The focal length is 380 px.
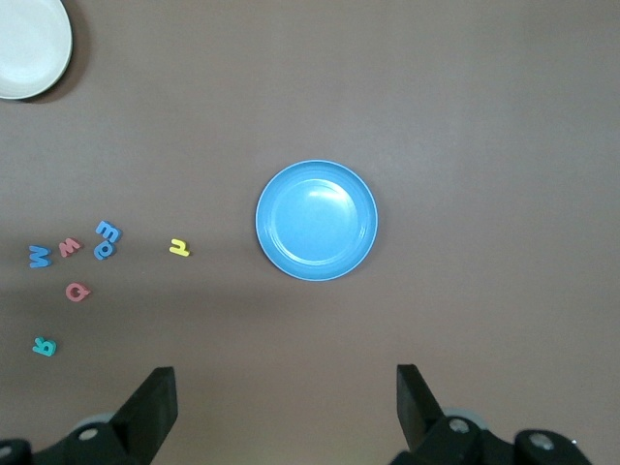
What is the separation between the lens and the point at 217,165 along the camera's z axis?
0.626 m

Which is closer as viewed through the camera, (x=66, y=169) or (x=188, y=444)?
(x=66, y=169)

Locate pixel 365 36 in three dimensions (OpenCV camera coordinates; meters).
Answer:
(0.087, -0.320, 0.603)

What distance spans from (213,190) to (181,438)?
1.500ft

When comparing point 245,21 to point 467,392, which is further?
point 467,392

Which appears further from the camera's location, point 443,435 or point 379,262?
point 379,262

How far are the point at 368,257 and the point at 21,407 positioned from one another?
2.247 ft

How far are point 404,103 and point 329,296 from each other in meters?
0.347

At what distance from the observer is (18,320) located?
25.94 inches

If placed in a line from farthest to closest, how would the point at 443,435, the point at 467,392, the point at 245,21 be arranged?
the point at 467,392, the point at 245,21, the point at 443,435

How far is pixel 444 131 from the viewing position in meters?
0.618

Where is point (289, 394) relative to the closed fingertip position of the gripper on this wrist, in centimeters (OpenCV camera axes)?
(-3.0, 22.9, 50.6)

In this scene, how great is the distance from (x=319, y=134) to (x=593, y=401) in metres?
0.679

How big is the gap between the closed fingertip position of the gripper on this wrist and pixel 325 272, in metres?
0.462

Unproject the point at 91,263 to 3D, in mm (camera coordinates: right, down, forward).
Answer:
(-383, 50, 646)

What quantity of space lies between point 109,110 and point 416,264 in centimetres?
57.5

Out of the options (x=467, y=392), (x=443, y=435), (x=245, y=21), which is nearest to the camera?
(x=443, y=435)

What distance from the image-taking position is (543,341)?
65.5 centimetres

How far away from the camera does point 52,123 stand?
2.037 feet

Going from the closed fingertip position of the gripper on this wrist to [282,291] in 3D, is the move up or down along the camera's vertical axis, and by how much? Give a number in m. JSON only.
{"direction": "down", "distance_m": 0.039}

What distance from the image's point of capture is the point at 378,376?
66.4 cm

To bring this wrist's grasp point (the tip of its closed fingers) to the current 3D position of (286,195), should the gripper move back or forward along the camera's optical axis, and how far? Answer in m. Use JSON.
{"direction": "forward", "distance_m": 0.459}

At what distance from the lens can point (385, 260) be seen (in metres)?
0.641

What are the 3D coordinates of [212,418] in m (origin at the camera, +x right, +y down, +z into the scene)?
(-0.180, 0.334, 0.676)

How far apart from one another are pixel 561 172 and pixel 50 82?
0.850 metres

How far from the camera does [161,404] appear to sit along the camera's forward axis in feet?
0.440

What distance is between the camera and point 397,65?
0.607m
